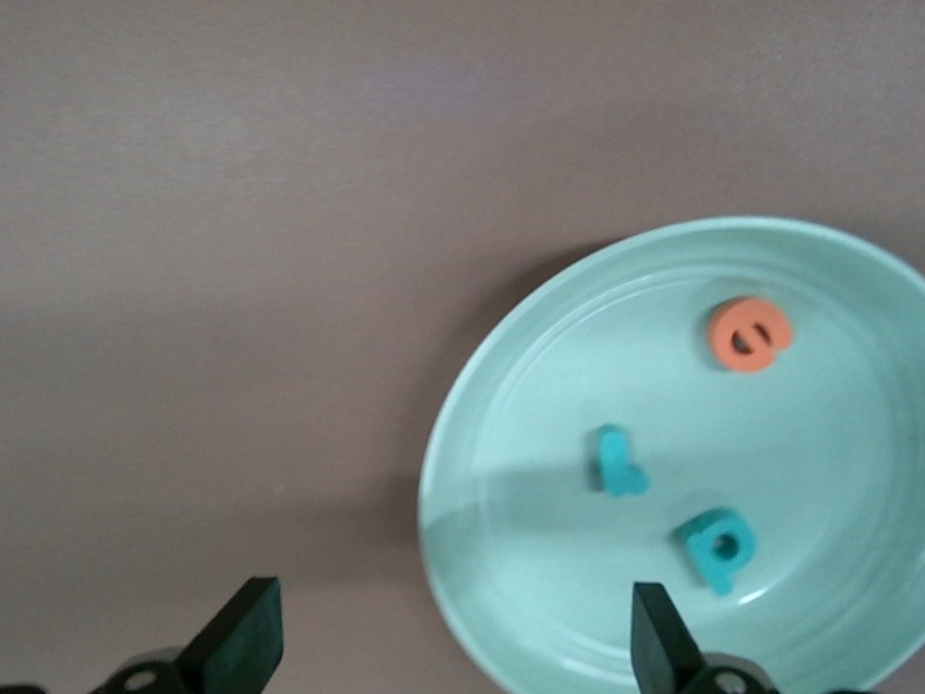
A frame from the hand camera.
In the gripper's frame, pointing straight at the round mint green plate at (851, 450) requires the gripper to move up.
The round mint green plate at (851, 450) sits 15.4 centimetres from the gripper's fingertips.
